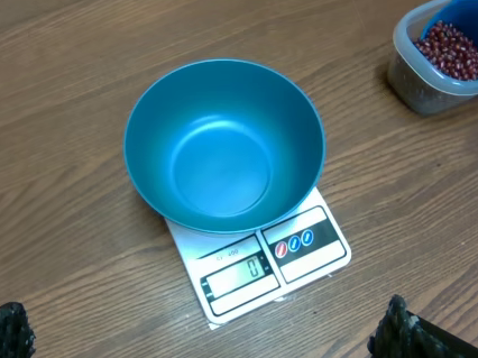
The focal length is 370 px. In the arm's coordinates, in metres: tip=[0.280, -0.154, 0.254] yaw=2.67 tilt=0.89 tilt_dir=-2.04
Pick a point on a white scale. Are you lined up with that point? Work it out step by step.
White scale: pixel (248, 267)
Where the gripper would land if it went straight down: (208, 352)
Offset right in the image ~ 0.037 m
Offset up in the image ~ 0.074 m
Image right, in the arm's axes = (cos(yaw), sin(yaw)) = (cos(2.67), sin(2.67)) = (-0.891, 0.454)
Image up, in the arm's axes = (-sin(yaw), cos(yaw)) = (-0.454, -0.891)
Move = offset right * image right + offset up * image up = 0.037 * (-0.891, 0.454) + 0.074 * (-0.454, -0.891) = (-0.067, -0.049) m
New position = tip + move = (0.280, -0.154) + (-0.067, -0.049) = (0.213, -0.203) m
Distance to move = sqrt((-0.067)**2 + (-0.049)**2) = 0.083 m
Lined up (within 0.02 m)? 0.083 >= 0.02, so no
